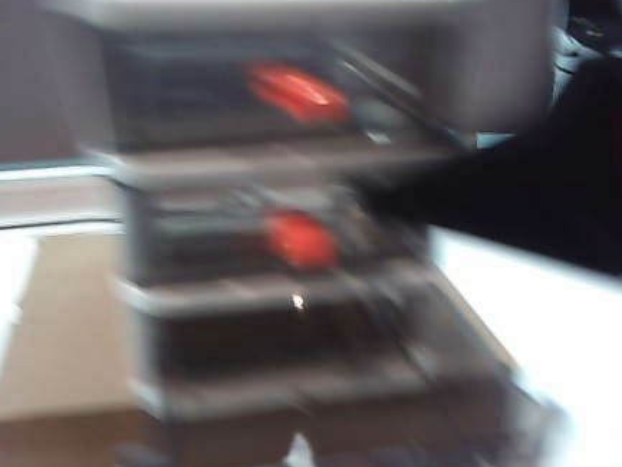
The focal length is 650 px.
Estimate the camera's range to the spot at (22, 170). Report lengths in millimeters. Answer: It's about 696 mm away.
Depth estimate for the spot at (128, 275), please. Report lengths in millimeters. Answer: Approximately 245 mm.
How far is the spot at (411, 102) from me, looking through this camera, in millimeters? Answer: Depth: 237 mm.
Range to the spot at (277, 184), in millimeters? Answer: It's roughly 232 mm from the lens.
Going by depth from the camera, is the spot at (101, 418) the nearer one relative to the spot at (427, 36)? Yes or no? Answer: No
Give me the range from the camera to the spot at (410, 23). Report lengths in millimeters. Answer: About 222 mm from the camera.
